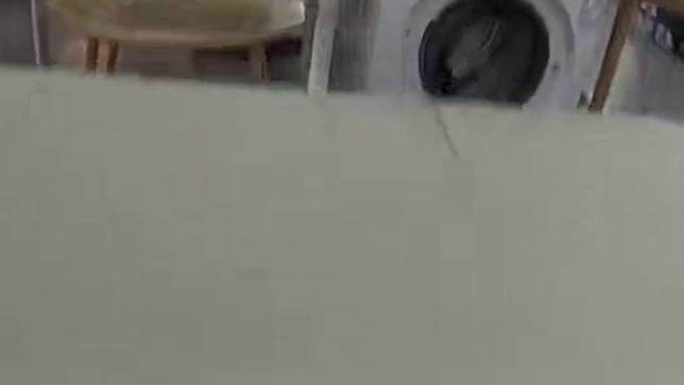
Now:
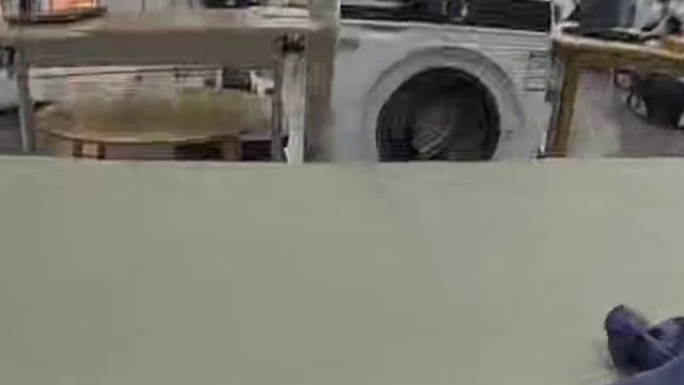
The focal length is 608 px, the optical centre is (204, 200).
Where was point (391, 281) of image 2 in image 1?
[469, 270]
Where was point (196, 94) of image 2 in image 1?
out of view
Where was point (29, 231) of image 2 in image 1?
[57, 179]
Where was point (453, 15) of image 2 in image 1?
out of view
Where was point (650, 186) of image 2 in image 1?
out of view
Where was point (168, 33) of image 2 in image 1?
out of view
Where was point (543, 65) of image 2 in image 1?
out of view
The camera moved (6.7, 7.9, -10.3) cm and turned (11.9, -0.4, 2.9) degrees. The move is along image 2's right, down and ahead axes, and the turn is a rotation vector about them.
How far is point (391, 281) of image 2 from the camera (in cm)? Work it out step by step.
Same point in image 1: (469, 270)
Lens distortion: too large to triangulate
Depth by eye: about 62.9 cm
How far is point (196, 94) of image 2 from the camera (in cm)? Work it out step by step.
Same point in image 1: out of view, so can't triangulate
Depth by eye: about 214.1 cm
